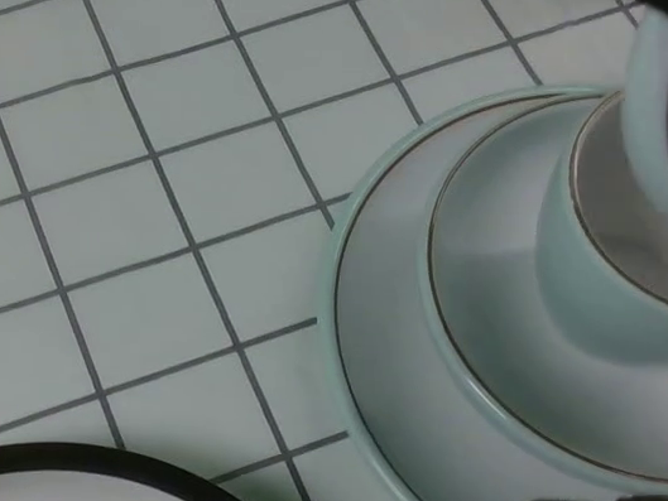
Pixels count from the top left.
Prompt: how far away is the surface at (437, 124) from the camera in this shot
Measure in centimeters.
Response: 39.5 centimeters

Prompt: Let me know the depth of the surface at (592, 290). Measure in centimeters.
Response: 31.6 centimeters

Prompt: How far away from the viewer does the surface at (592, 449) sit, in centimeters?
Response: 34.0 centimeters

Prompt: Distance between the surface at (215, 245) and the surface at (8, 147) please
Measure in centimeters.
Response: 8.2 centimeters

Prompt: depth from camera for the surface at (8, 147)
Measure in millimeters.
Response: 391 millimeters

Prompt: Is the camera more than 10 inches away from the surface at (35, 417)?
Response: Yes

